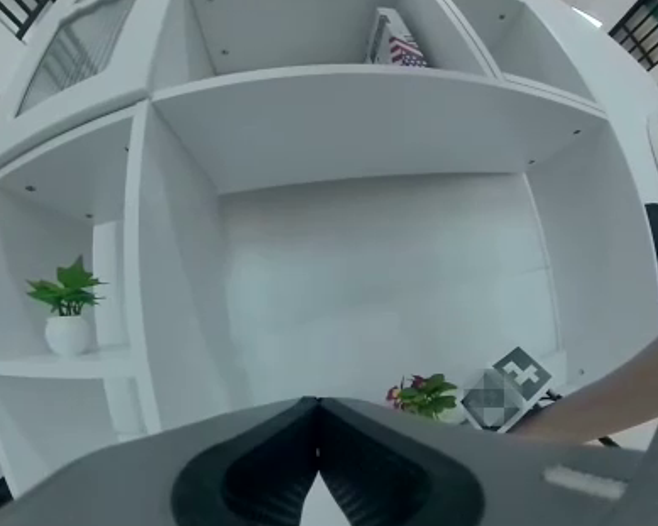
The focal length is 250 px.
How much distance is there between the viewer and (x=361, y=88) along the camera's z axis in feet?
0.826

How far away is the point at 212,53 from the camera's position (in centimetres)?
41.9

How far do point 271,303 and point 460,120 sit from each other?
43.2cm

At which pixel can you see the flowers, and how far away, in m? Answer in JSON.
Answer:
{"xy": [425, 394], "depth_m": 0.348}

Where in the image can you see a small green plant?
(68, 296)

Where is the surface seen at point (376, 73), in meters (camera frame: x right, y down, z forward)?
(0.051, -0.196, 0.231)

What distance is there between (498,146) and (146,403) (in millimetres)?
600

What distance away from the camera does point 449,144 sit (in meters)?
0.386

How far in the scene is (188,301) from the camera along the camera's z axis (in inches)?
9.71

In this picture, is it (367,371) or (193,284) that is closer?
(193,284)

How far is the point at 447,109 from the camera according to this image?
29.8 centimetres

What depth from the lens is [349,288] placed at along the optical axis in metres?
0.476

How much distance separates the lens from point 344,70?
0.745 feet

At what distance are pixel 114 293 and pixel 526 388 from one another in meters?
0.612

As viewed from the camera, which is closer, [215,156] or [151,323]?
[151,323]

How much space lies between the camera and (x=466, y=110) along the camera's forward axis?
0.301 metres

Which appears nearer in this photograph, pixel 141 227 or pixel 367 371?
pixel 141 227

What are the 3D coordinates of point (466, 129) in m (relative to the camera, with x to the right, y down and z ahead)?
(0.209, -0.203, 0.345)

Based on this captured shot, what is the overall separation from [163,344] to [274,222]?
33.5cm
